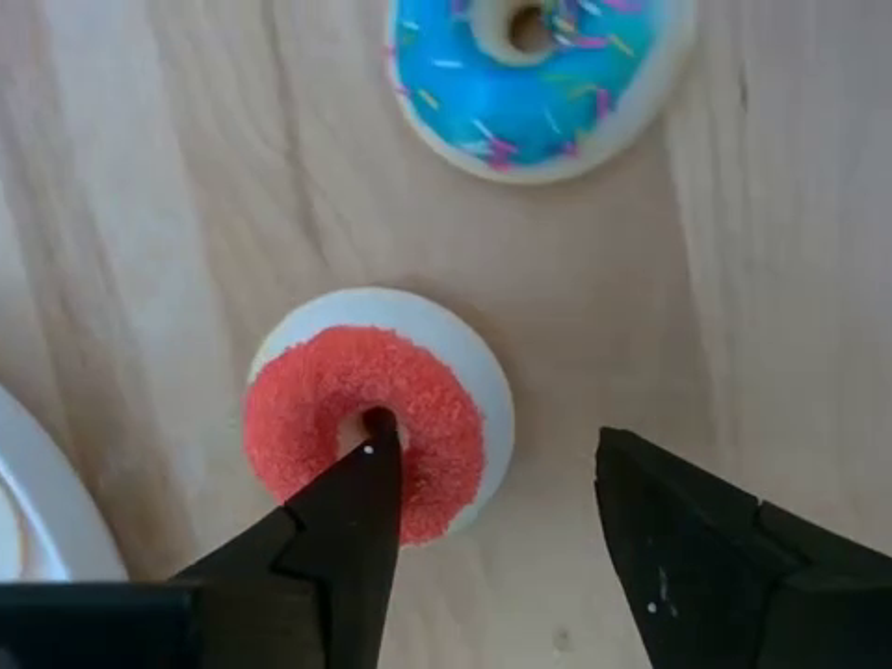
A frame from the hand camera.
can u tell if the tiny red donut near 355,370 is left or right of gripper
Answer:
I'm going with left.
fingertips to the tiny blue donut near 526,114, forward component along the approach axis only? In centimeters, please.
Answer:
Looks like 0.8cm.
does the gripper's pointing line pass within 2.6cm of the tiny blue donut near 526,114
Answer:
No.
